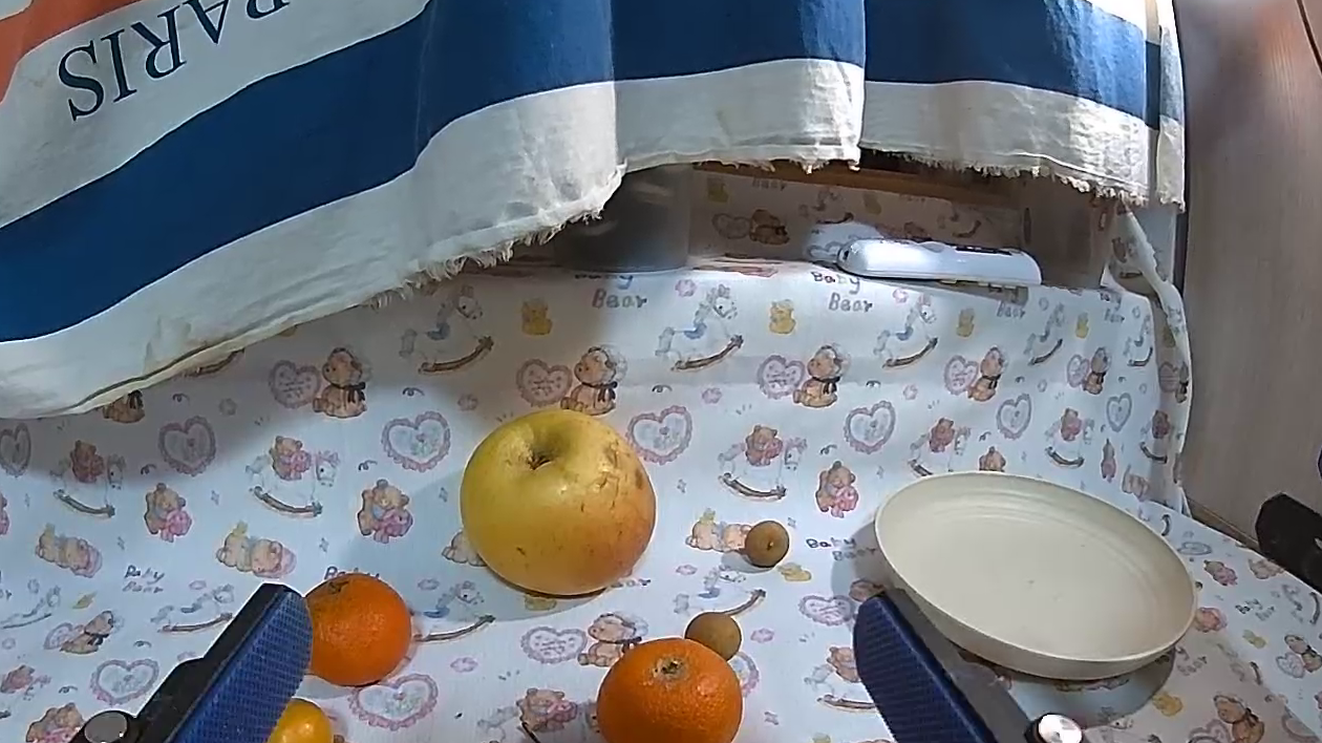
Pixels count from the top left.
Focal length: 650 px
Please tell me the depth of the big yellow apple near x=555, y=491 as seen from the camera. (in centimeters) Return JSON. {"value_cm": 26.8}
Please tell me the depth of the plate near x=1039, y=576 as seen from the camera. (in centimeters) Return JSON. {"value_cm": 27.3}
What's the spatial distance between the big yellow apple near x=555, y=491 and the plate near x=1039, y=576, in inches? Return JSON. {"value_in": 10.4}
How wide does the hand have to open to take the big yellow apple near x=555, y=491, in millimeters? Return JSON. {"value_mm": 84}
